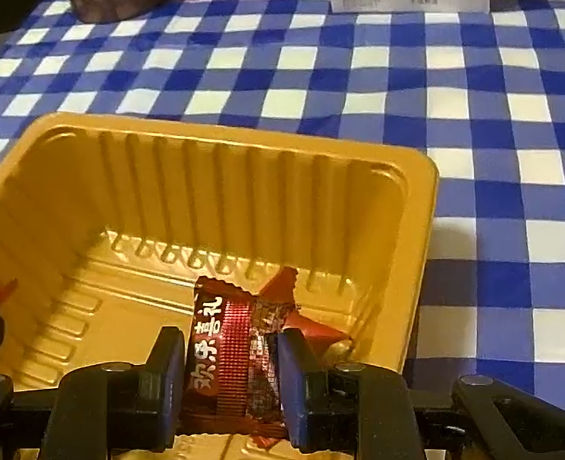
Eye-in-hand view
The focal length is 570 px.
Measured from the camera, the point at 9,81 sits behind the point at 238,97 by 6.4 centimeters.
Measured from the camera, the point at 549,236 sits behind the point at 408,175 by 3.8 centimeters.
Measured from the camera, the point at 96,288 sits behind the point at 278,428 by 16.5 centimeters.
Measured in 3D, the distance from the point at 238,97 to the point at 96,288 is 17.3 centimeters.
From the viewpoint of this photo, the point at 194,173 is 28.2 centimeters away.
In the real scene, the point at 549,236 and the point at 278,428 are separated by 20.6 centimeters, point to point.
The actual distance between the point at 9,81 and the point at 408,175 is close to 38.3 centimeters.
